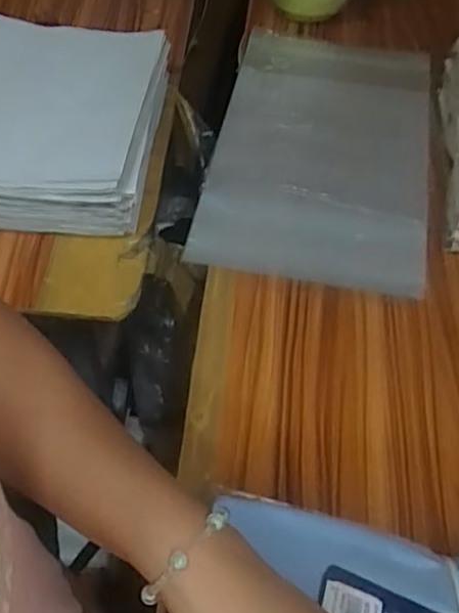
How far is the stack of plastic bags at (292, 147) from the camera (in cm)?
69.8
